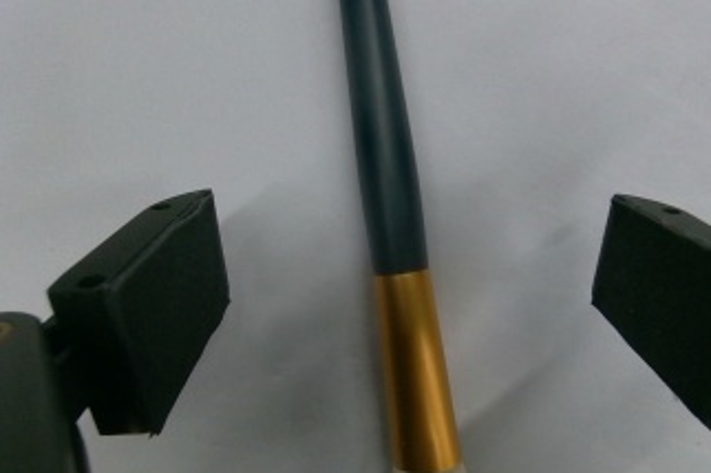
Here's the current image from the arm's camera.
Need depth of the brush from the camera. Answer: About 4.2 inches
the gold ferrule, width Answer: About 0.6 inches
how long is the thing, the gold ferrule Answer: About 1.8 inches
